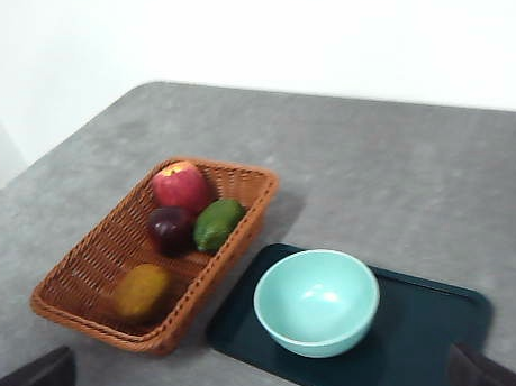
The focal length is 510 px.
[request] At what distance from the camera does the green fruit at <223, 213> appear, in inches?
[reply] 23.9 inches or so.
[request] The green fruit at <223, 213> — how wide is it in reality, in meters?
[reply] 0.044 meters or so.
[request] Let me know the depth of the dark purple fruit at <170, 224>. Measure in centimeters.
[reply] Roughly 60.6 centimeters.
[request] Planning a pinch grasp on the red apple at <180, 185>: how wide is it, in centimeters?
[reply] Probably around 6.7 centimeters.
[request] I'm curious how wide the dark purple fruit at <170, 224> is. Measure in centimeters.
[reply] Looks like 5.4 centimeters.
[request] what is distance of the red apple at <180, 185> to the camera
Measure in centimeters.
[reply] It's 64.4 centimeters away.
